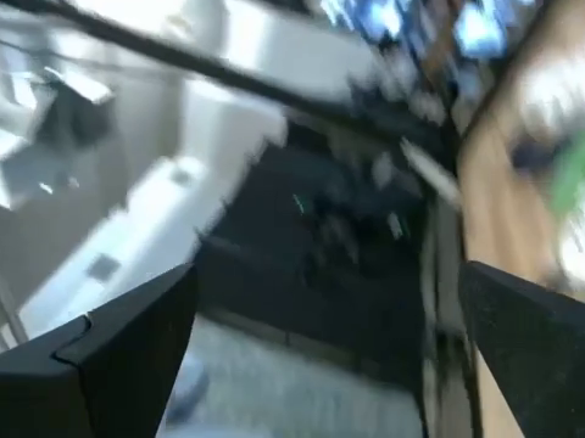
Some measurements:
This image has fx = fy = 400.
Straight-line distance, the surface at (215, 257) to the surface at (32, 78): 1.50 metres.
Along the optical axis, the surface at (55, 191) is offset behind the surface at (215, 257) by 0.89 metres.
A string stretched from the surface at (111, 280) to the surface at (176, 158) would measure 1.00 metres.
The depth of the surface at (525, 200) is 0.46 metres.
The photo places the surface at (176, 158) at a depth of 2.97 metres.
The camera's distance to the surface at (51, 286) comes out to 2.40 metres.
